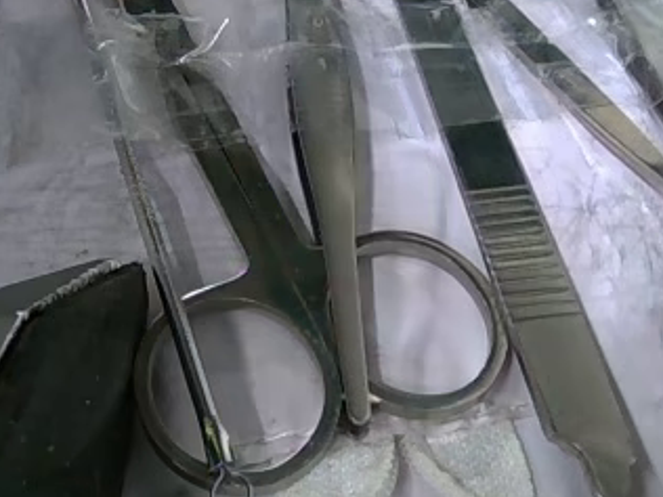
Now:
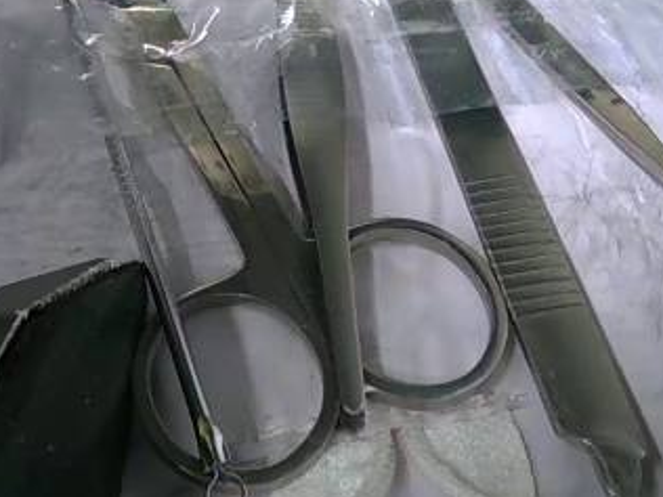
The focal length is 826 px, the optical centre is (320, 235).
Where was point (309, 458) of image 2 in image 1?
[311, 460]
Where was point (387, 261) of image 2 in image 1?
[389, 272]
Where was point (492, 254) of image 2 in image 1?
[491, 264]
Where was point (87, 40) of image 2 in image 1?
[98, 46]
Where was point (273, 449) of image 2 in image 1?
[277, 452]
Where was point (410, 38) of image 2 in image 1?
[418, 54]
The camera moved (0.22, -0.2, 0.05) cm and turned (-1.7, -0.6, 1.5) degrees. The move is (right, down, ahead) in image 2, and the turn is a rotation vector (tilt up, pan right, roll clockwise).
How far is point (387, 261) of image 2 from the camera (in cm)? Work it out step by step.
Same point in image 1: (389, 272)
Lens distortion: small
Without the rotation = (389, 272) rotated by (1.7, 0.6, -1.5) degrees = (398, 246)
Parallax in y = 246 − 261 = -15 px
Pixels from centre = 246 − 235 = 11 px
Depth = (focal length × move down − pixels from centre × move ahead) / parallax = (826 × (-0.2) − 11 × 0.05) / (-15) = (-165.2 − 0.55) / (-15) = -165.75 / (-15) = 11.1 cm
